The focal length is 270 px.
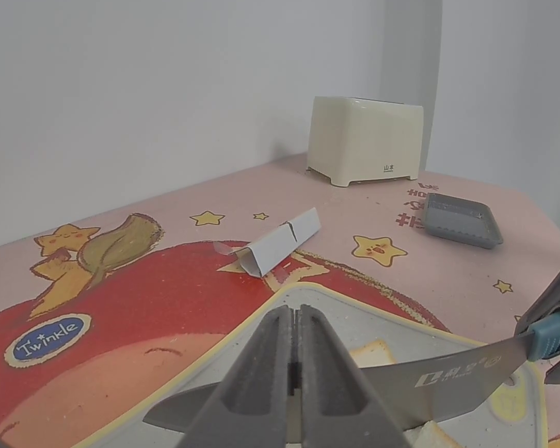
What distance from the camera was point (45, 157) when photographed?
220mm

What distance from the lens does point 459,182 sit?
20.48 inches

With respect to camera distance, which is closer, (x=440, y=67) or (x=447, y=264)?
(x=447, y=264)

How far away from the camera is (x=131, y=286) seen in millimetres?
195

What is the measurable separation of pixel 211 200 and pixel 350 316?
245 mm

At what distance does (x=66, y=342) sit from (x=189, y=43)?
0.372 metres

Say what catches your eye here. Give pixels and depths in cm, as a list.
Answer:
- dark tray (461,222): 31.1 cm
- toaster (363,142): 42.3 cm

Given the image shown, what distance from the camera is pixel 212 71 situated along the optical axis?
1.209 feet

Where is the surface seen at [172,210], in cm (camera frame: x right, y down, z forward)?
(-13.2, -1.3, 32.2)

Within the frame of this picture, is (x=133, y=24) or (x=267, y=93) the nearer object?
(x=133, y=24)

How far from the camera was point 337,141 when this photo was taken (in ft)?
1.399

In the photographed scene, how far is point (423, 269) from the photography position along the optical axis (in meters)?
0.237

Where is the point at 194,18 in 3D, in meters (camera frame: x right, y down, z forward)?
(-0.126, -0.286, 0.304)

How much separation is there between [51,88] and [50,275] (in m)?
0.182

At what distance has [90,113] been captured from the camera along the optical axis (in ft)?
0.805

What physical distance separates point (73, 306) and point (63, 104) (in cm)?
20.3

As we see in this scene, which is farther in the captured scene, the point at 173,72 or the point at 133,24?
the point at 173,72

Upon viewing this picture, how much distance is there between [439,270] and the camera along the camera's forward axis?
23.5 centimetres
